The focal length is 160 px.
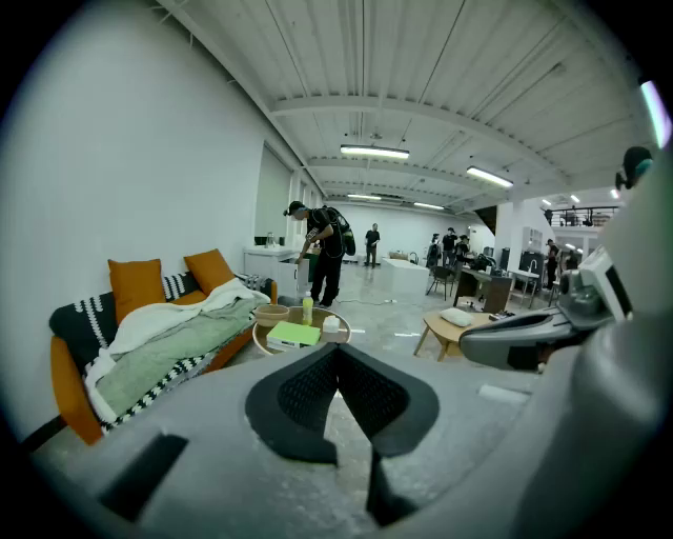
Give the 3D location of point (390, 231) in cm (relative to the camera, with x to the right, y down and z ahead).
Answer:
(172.7, -115.0, 496.7)

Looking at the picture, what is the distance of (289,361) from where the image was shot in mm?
78

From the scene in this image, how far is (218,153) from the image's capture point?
46.97 inches

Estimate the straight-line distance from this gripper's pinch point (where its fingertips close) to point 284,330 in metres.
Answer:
0.786

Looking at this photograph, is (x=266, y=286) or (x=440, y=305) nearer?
(x=266, y=286)

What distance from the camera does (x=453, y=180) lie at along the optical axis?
3.273 meters

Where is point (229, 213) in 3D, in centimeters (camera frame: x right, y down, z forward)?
(-125.1, -61.6, 158.3)

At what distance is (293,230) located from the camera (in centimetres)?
380.7

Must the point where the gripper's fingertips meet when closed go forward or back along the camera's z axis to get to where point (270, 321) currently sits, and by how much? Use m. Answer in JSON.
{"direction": "forward", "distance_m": 0.774}

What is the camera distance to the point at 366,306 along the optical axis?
2464 millimetres

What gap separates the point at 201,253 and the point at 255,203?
45.68 inches

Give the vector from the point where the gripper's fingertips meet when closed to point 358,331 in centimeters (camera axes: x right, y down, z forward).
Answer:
(22.7, 69.8, 164.0)

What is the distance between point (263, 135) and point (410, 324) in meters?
3.466

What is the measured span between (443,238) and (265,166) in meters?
5.536

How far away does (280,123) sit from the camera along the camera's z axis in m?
1.905

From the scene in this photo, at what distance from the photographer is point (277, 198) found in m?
3.013

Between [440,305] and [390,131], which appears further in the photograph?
[440,305]

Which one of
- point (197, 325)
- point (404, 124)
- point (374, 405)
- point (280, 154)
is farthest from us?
point (280, 154)

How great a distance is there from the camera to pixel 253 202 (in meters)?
2.024

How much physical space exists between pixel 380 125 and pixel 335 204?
3.067 metres

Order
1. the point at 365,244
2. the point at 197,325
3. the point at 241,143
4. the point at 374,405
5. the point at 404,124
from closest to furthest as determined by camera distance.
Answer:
1. the point at 374,405
2. the point at 197,325
3. the point at 241,143
4. the point at 404,124
5. the point at 365,244

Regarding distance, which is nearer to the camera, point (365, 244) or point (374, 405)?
point (374, 405)

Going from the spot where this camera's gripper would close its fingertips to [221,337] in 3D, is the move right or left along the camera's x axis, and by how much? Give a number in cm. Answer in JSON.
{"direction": "left", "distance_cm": 71.2}

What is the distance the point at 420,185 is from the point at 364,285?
371.6 centimetres

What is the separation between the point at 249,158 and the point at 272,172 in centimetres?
103.3

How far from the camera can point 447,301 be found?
9.344 ft

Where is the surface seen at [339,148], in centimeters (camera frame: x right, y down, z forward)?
(3.0, -253.4, 296.9)
